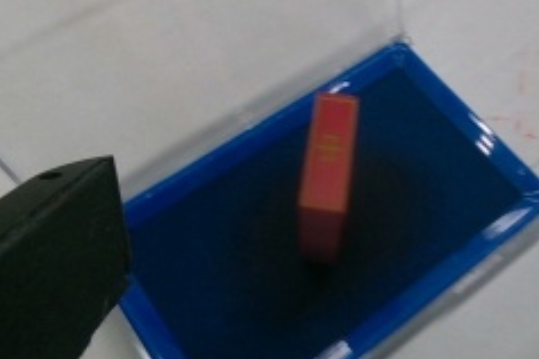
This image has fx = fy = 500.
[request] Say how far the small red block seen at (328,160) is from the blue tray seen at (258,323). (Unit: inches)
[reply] 2.2in.
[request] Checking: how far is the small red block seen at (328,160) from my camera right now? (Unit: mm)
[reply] 120mm.
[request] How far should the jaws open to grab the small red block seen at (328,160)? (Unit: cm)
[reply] 1.1cm.
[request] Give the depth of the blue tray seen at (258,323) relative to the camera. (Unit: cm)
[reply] 14.5cm.
